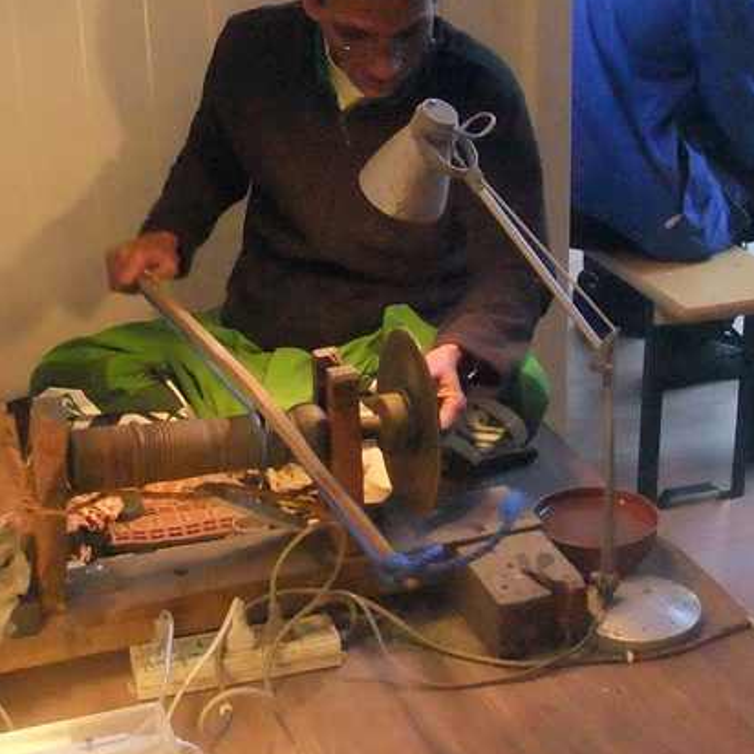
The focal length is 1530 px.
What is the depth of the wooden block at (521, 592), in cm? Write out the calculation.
Endpoints: (500, 544), (573, 644)
True size ≈ 12.7 cm
Apparent size = sqrt((573 - 500)^2 + (644 - 544)^2) = 124 px
Depth = focal length * true size / apparent size = 1530 * 12.7 / 124 = 156.7 cm
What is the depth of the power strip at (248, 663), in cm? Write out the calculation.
Endpoints: (130, 672), (340, 636)
True size ≈ 21.4 cm
Apparent size = sqrt((340 - 130)^2 + (672 - 636)^2) = 213 px
Depth = focal length * true size / apparent size = 1530 * 21.4 / 213 = 153.7 cm
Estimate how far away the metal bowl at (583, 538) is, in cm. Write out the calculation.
Endpoints: (534, 513), (658, 513)
True size ≈ 13.8 cm
Apparent size = 658 - 534 = 124 px
Depth = focal length * true size / apparent size = 1530 * 13.8 / 124 = 170.3 cm
